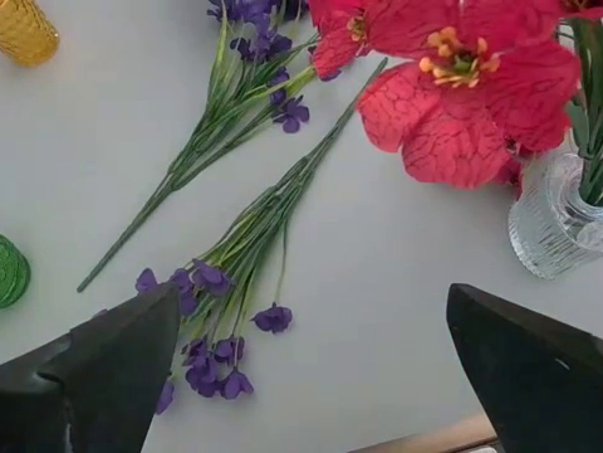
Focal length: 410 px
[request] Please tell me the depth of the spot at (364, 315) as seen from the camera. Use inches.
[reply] About 12.0 inches.
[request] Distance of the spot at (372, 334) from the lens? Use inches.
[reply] Depth: 11.7 inches.
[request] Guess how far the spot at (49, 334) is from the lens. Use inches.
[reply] 13.1 inches, roughly.
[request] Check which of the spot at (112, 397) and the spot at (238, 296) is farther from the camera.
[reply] The spot at (238, 296), I'd say.
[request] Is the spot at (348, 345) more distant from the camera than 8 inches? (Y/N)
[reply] Y
